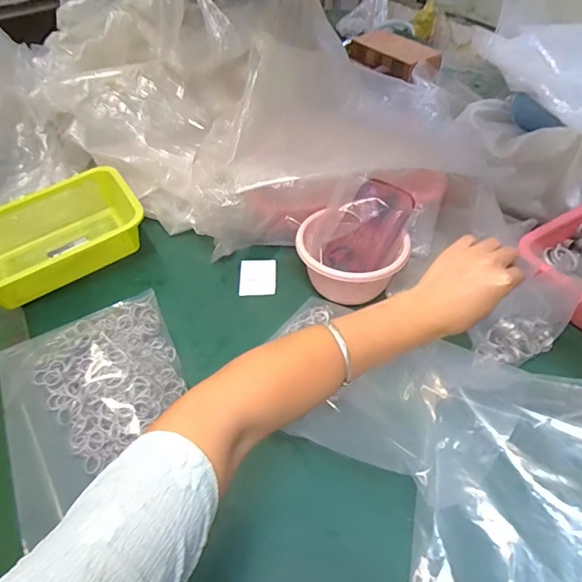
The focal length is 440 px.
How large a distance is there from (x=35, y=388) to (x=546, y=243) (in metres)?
0.704

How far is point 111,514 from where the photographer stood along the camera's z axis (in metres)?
0.233

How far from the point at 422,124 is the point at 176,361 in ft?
1.897

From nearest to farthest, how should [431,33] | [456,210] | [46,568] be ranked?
1. [46,568]
2. [456,210]
3. [431,33]

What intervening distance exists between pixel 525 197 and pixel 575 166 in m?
0.072

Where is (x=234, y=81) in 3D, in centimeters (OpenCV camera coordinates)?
(-9.3, -34.3, 70.4)

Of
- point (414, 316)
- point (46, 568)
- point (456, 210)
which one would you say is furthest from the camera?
point (456, 210)

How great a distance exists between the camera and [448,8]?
7.277ft

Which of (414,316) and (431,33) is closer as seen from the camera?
(414,316)

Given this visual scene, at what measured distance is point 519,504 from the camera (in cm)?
43.7

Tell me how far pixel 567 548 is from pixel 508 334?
0.242m

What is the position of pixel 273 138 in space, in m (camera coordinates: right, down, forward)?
(-0.027, -0.226, 0.643)

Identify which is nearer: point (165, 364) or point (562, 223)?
point (165, 364)

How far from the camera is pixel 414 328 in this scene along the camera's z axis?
0.408 m

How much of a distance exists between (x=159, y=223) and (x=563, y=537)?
2.215 feet

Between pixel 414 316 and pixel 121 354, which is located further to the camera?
pixel 121 354

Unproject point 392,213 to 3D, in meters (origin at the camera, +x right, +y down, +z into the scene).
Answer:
(0.133, -0.104, 0.595)

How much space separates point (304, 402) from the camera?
1.145ft

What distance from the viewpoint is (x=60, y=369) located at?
562mm

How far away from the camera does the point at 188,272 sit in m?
0.691

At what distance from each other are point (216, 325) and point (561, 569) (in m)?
0.437

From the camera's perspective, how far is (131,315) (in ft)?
1.983

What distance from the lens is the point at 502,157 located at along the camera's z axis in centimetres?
68.7
